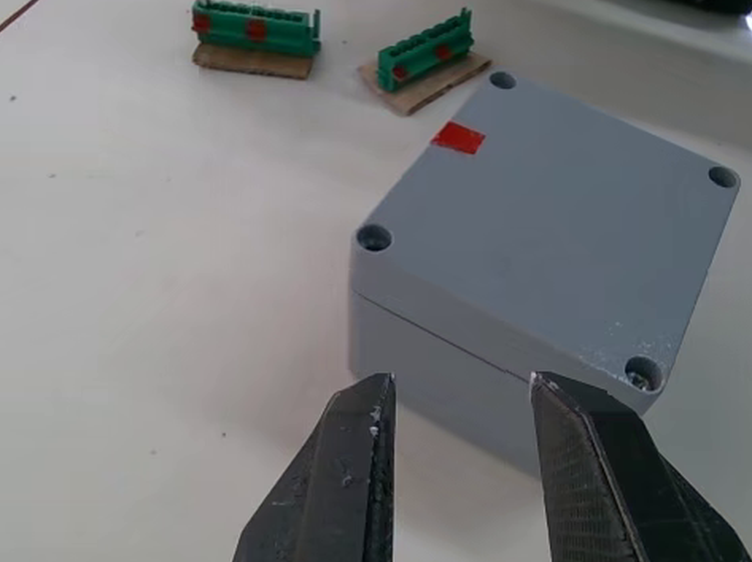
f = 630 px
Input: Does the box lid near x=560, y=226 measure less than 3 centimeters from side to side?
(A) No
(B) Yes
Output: A
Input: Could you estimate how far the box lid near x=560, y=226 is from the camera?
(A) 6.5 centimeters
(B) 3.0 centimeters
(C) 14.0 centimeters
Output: C
